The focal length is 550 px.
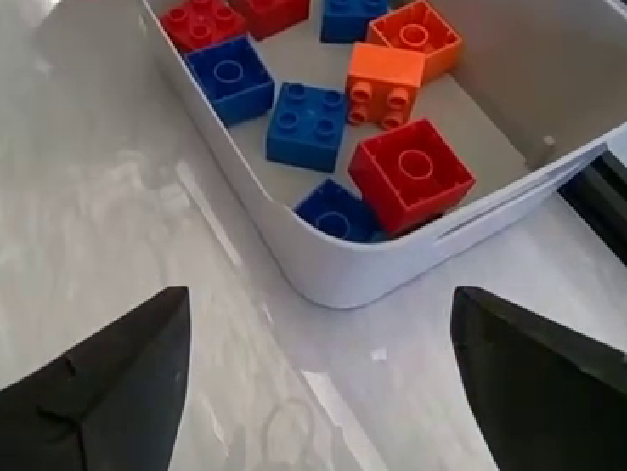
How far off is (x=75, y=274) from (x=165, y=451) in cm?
15.9

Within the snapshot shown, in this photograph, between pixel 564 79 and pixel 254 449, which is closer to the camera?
pixel 254 449

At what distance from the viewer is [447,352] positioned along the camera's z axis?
0.224 metres

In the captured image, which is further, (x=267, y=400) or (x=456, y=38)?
(x=456, y=38)

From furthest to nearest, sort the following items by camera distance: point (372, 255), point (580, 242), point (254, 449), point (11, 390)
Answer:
point (580, 242) → point (254, 449) → point (372, 255) → point (11, 390)

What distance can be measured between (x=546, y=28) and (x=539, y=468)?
190 mm

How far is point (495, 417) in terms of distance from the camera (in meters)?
0.093

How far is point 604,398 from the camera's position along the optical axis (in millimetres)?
68

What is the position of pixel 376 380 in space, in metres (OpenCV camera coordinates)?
(0.024, 0.056, 0.218)

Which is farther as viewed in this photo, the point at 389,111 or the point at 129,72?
the point at 129,72

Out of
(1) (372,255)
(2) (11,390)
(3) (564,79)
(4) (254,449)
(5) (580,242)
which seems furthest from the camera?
(5) (580,242)

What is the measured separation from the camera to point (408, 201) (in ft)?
0.674

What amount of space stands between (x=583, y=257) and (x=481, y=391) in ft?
0.567

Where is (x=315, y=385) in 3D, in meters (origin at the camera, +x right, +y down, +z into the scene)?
(0.000, 0.058, 0.215)

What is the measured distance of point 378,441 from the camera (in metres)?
0.208

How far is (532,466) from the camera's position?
8.4 cm

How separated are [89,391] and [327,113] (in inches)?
7.71

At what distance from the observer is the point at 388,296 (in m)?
0.233

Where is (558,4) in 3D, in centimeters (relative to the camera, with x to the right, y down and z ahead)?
(9.1, -8.7, 21.3)

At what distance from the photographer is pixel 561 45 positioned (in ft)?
0.720

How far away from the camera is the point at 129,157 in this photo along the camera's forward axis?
25.5 cm

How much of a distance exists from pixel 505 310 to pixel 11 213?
0.222 metres

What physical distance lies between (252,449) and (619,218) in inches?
6.90
